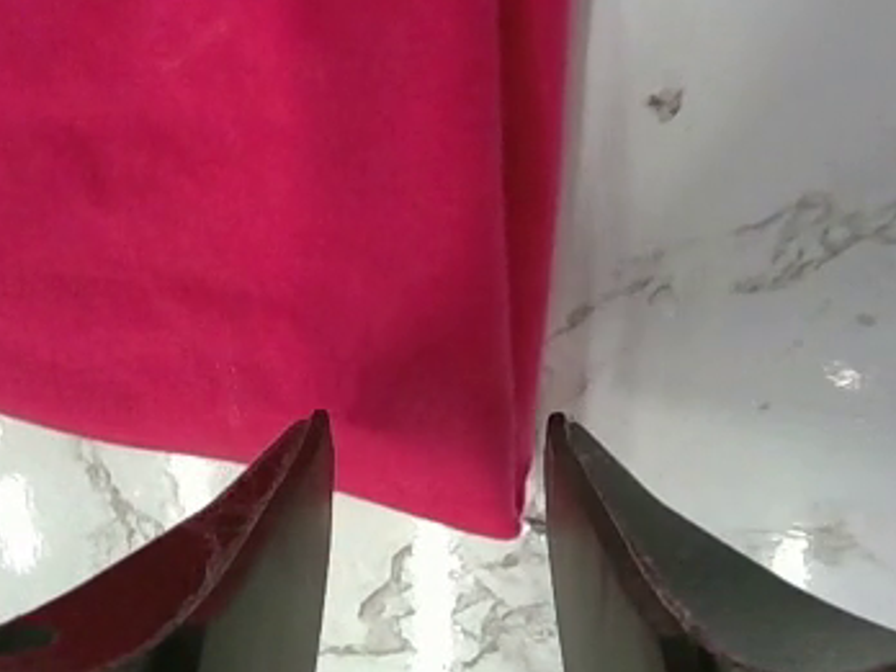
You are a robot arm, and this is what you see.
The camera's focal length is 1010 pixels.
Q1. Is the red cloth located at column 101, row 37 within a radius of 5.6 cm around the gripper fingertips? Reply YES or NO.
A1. NO

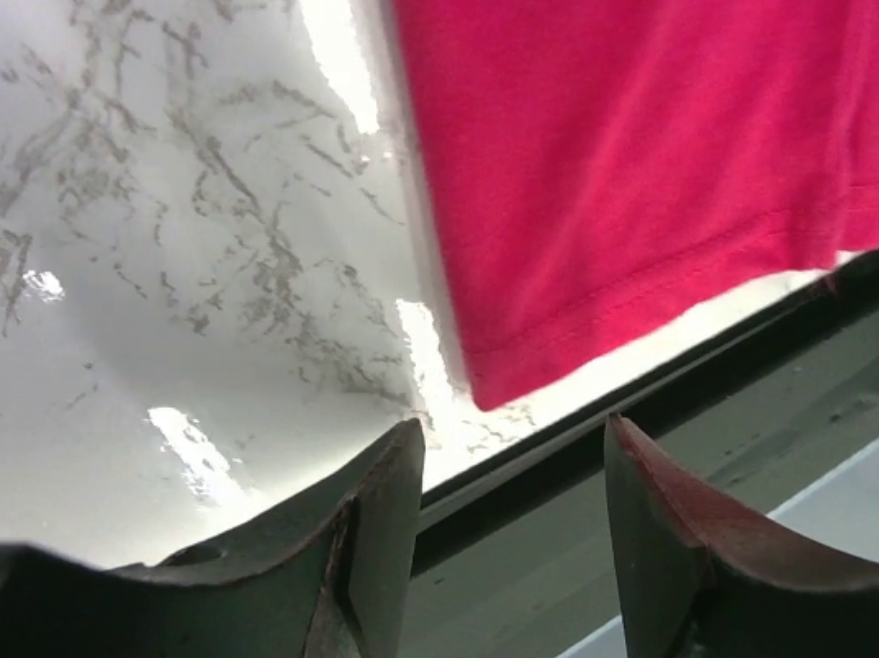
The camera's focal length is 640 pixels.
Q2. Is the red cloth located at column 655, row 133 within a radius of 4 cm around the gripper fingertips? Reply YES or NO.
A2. NO

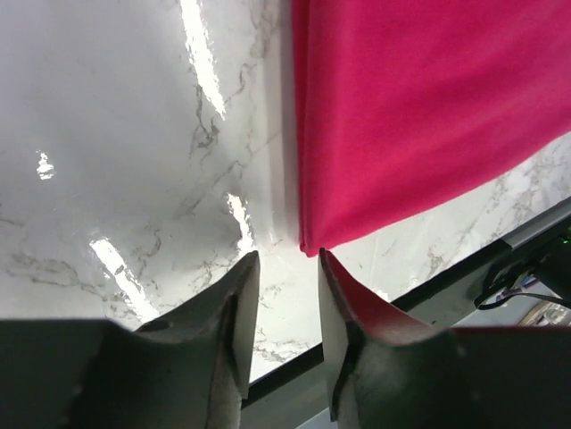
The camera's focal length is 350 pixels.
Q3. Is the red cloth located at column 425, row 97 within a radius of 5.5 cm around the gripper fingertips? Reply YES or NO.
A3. NO

